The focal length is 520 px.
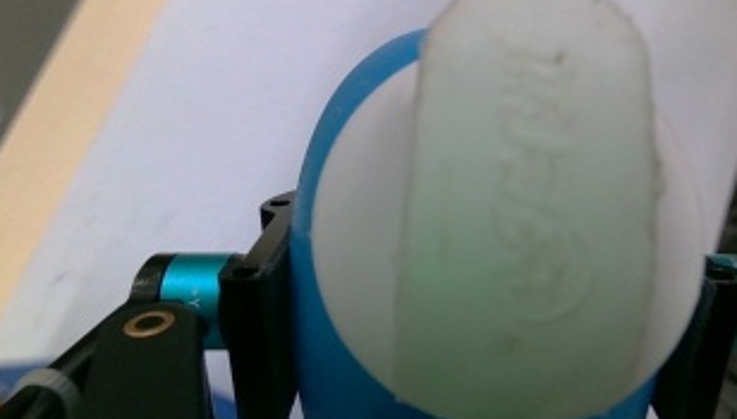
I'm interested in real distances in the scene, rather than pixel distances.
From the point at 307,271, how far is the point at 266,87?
1.285 feet

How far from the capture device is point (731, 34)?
41.0cm

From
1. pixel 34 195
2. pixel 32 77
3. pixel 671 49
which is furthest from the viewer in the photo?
pixel 32 77

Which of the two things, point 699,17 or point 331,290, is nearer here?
point 331,290

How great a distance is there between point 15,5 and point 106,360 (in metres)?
1.585

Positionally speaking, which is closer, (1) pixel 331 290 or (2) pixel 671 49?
(1) pixel 331 290

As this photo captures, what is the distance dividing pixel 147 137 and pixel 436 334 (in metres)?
0.446

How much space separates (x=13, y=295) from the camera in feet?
1.430

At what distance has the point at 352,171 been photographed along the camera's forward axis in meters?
0.069

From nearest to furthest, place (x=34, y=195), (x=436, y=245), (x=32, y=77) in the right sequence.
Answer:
(x=436, y=245) → (x=34, y=195) → (x=32, y=77)

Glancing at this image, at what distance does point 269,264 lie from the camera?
0.083 m

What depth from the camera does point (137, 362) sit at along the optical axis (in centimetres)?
6.7

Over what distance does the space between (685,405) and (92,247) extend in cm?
44.9

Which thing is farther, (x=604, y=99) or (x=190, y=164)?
(x=190, y=164)

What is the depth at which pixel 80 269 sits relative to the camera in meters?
0.434

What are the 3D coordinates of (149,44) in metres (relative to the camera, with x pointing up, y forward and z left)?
(0.145, 0.472, 0.190)

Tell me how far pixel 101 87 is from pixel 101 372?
48.8cm

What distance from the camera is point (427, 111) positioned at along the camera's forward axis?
57mm

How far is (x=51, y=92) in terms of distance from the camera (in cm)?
49.4

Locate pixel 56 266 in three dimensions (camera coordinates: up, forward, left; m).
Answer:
(-0.046, 0.437, 0.250)

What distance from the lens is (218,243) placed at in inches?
16.74

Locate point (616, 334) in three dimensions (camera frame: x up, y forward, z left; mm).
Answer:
(-14, 57, -28)

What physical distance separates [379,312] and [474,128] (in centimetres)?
2.5
